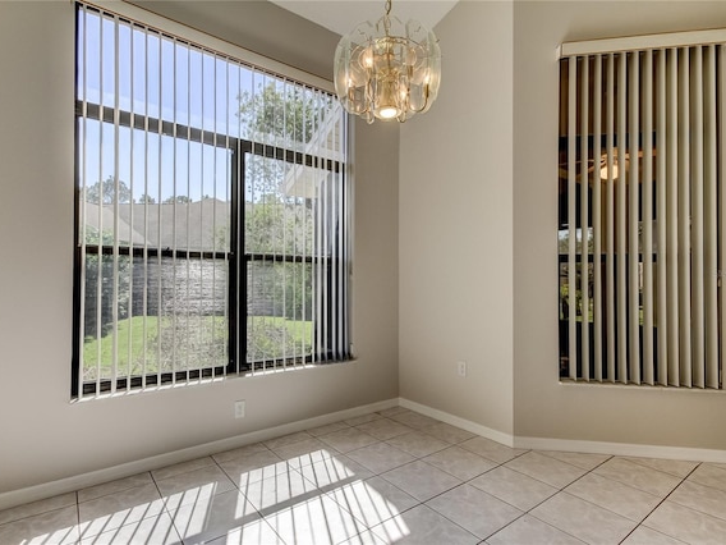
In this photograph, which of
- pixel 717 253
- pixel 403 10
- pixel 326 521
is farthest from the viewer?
pixel 403 10

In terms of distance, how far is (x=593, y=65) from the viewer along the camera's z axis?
111 inches

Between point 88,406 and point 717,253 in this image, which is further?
point 717,253

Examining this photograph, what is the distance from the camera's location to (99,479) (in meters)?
2.20

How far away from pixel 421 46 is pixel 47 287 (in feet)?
7.44

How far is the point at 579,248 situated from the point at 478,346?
0.99 metres

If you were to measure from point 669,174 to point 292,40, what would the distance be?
2.83m

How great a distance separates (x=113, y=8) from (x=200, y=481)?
2733 mm

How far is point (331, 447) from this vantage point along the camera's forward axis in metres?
2.78

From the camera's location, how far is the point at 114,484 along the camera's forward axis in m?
2.21

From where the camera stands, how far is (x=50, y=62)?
207 cm

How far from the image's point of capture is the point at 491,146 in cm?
297

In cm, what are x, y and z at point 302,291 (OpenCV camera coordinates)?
(-47, 14, 303)

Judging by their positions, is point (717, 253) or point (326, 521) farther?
point (717, 253)

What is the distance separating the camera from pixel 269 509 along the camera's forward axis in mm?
2024

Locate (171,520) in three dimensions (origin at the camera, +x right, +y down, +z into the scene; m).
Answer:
(-0.94, 1.21, 1.91)

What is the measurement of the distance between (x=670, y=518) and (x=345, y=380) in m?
2.13

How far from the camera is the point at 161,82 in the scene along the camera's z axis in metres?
2.40

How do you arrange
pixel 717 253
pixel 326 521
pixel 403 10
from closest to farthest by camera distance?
pixel 326 521, pixel 717 253, pixel 403 10

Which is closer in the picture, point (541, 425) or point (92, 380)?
point (92, 380)

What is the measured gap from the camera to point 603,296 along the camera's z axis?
9.23 feet

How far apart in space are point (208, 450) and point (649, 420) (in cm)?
292

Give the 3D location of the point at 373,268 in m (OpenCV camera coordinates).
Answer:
(0.09, -0.04, 3.53)
